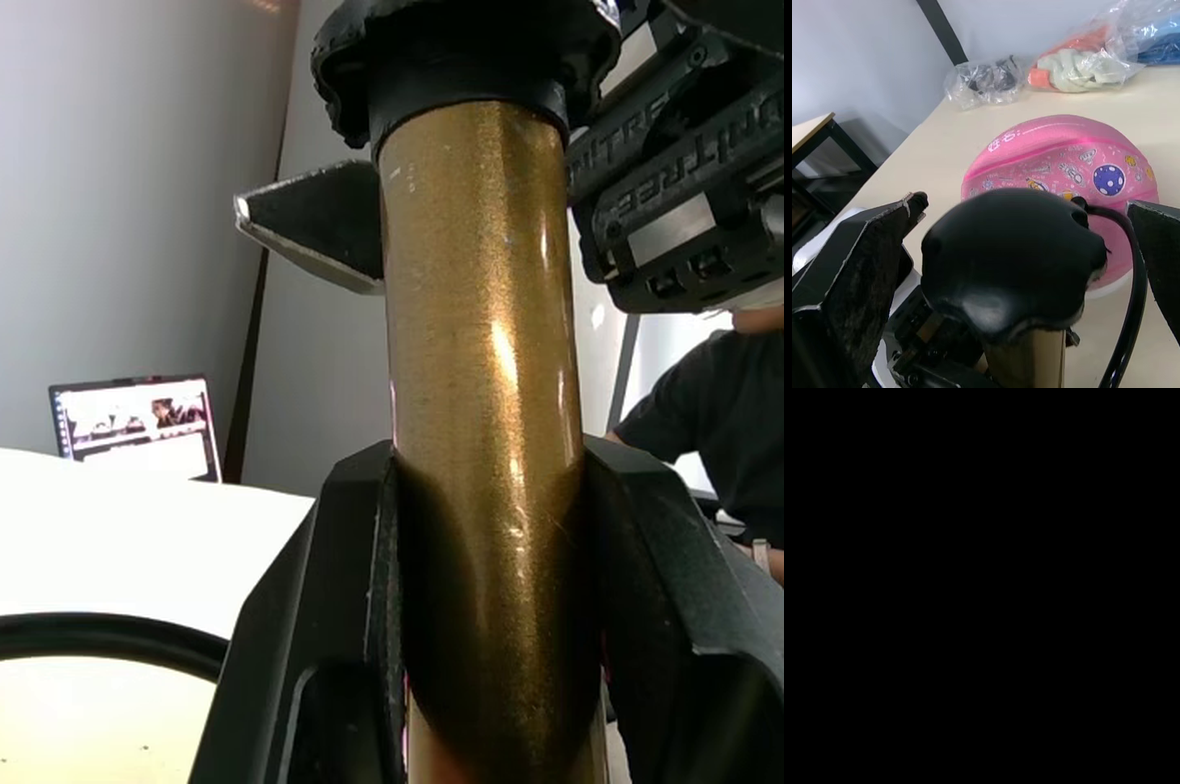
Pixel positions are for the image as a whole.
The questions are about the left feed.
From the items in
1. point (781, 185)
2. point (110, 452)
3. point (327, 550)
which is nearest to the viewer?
point (327, 550)

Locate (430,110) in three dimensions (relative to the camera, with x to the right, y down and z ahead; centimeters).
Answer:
(0.5, -3.6, 8.2)

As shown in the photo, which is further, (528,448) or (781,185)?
(781,185)

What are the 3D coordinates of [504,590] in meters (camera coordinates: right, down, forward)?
(0.013, 0.023, 0.075)

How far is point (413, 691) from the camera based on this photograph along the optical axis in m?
0.079

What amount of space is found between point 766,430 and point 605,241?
0.888 meters

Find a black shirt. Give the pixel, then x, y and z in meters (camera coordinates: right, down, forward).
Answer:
[783, 475], at (0.547, 0.118, 0.869)

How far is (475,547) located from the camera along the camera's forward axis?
76 mm

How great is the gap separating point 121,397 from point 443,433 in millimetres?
1065

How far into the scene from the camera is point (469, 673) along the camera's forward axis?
2.94 inches

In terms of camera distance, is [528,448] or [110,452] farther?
[110,452]

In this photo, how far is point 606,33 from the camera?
0.081m

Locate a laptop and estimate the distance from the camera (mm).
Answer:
(140, 422), 1080 mm

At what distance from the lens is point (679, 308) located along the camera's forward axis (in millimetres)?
141

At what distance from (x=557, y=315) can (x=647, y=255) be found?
2.43 inches

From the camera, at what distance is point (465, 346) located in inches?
3.15

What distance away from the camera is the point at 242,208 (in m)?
0.110

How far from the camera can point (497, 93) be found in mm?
81

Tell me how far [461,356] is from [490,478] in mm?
15
